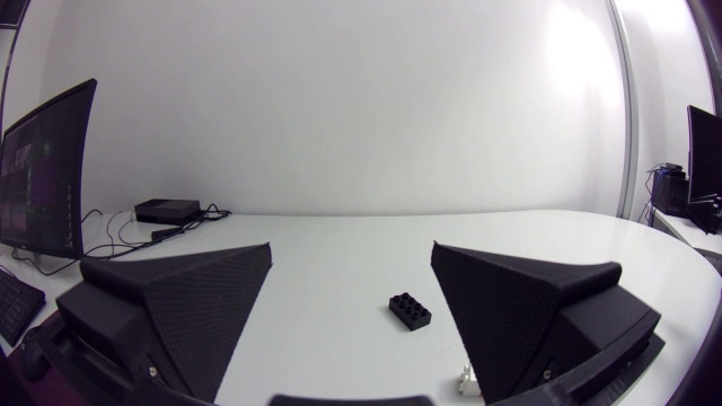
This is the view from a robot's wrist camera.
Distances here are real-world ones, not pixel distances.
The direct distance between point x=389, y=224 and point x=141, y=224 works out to 821 millimeters.
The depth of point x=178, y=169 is 786 millimeters.
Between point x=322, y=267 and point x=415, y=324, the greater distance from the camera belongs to point x=322, y=267.
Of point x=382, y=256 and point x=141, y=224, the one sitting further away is point x=141, y=224.
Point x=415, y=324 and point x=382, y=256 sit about 234 millimeters from each other.
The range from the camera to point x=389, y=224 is 719 millimeters.
